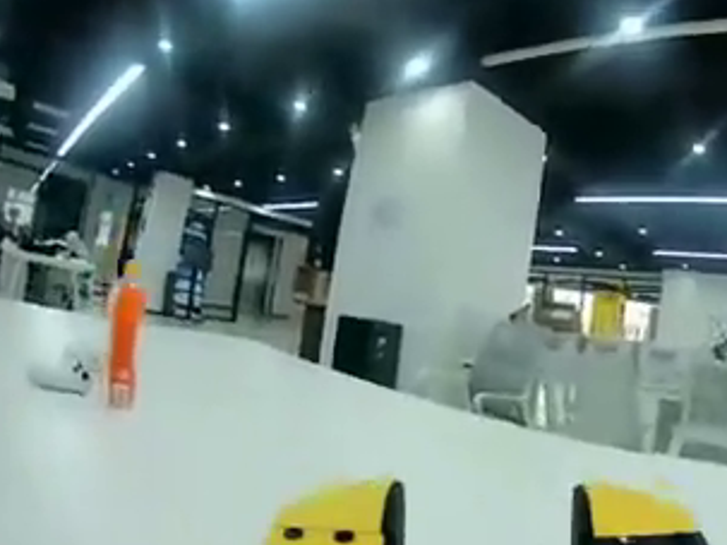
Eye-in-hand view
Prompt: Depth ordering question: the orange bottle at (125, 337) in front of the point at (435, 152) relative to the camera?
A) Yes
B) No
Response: A

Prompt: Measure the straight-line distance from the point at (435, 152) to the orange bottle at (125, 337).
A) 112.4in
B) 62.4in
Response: A

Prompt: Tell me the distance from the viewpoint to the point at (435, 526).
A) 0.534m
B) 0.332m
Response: A

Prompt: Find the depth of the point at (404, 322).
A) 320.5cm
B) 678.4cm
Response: A

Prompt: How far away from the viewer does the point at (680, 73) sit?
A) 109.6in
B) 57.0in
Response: A

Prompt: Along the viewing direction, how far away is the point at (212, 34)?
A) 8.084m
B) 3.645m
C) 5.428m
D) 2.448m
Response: B

